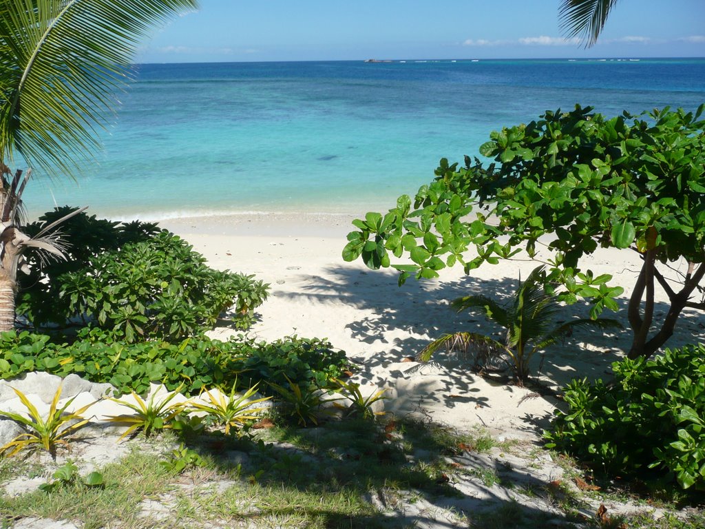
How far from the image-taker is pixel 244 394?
426 cm

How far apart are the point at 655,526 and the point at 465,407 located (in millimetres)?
2042

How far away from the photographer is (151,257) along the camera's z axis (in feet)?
17.8

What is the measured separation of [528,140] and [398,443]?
2.21 metres

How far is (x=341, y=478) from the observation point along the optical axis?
10.8 ft

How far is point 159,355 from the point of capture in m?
4.63

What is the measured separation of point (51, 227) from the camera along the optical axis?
4758 mm

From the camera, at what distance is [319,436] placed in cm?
390

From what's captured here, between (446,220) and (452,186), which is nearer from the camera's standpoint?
(446,220)

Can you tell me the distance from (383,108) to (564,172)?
1275 inches

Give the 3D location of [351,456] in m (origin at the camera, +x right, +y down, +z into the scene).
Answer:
(-0.01, 1.15, 3.63)

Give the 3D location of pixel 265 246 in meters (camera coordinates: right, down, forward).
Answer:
(-1.43, -0.30, 9.89)

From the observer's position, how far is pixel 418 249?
3025 millimetres

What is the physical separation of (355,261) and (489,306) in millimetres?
3818

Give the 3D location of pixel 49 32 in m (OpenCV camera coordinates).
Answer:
(-2.06, -1.58, 4.12)

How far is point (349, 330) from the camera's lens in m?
6.38

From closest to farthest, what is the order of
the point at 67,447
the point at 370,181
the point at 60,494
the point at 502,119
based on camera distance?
the point at 60,494 < the point at 67,447 < the point at 370,181 < the point at 502,119

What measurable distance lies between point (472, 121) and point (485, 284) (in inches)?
863

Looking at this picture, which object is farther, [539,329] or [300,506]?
[539,329]

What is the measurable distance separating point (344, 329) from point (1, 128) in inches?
143

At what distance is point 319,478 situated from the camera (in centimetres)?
327

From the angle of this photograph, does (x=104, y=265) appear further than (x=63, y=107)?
Yes

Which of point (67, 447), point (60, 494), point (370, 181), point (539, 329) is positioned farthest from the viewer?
point (370, 181)
